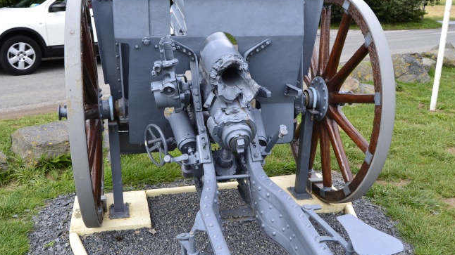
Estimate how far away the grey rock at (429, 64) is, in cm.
1009.4
